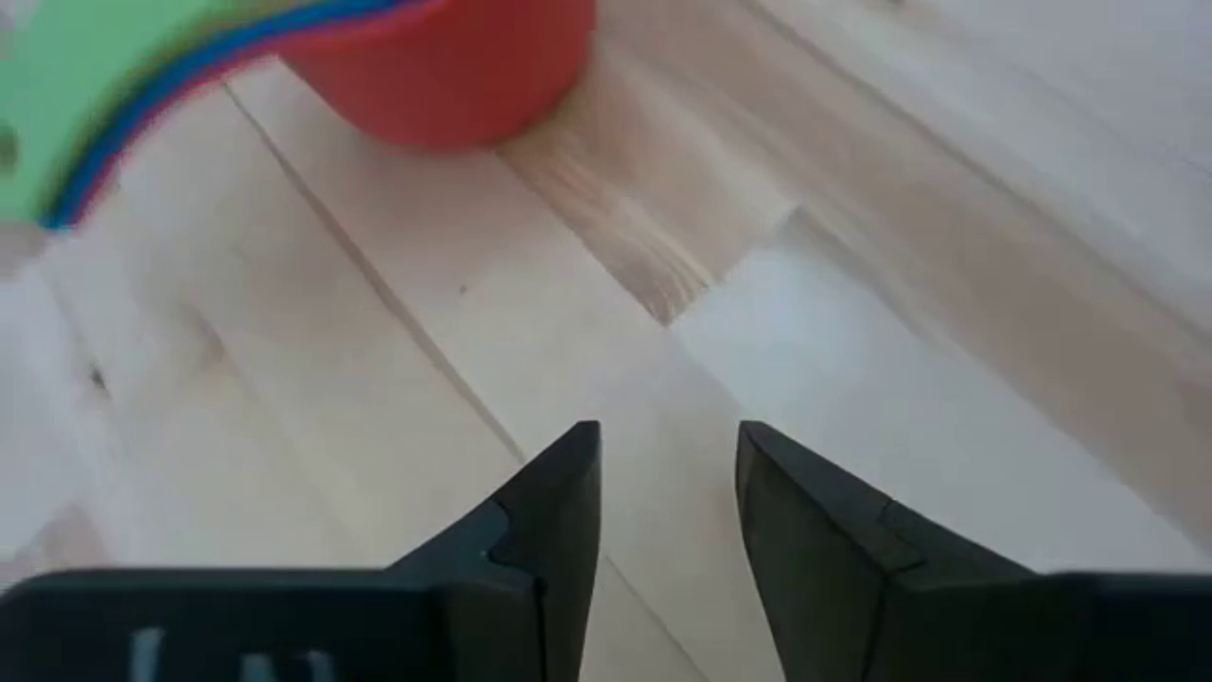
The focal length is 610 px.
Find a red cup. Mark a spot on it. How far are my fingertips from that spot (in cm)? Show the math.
Where the fingertips would meet: pixel (670, 449), depth ≈ 10.9 cm
Red cup: pixel (447, 72), depth ≈ 12.8 cm
Forward = object depth - fingertip depth = 12.8 - 10.9 = 1.9 cm
Right of the fingertips ≈ -4.5 cm
Down from the fingertips ≈ -7.6 cm
Total distance = sqrt(forward^2 + right^2 + down^2) = sqrt(1.9^2 + (-4.5)^2 + (-7.6)^2) = 9.0 cm
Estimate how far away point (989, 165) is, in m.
0.14
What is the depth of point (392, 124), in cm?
14.6
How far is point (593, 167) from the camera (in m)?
0.16
